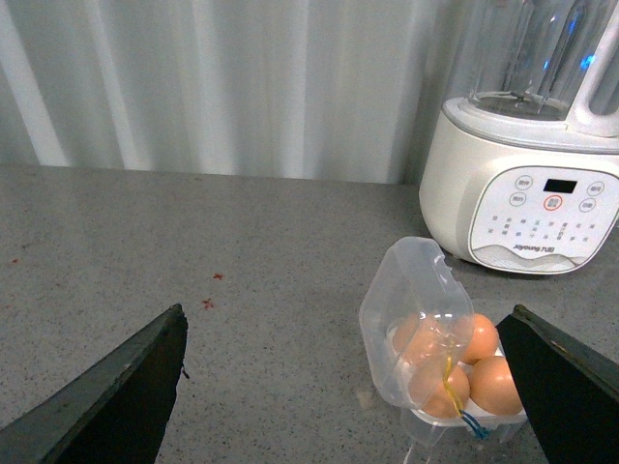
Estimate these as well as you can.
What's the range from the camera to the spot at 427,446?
284 millimeters.
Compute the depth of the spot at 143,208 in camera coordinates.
The spot at 143,208 sits about 594 millimeters away.
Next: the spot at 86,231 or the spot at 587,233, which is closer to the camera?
The spot at 587,233 is nearer the lens.
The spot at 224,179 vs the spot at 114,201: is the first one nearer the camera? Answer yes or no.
No
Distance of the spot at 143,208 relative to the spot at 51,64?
It comes to 286 millimeters.
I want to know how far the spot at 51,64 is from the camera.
It's about 619 millimeters away.
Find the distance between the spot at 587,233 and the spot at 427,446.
Somewhere around 300 millimeters.
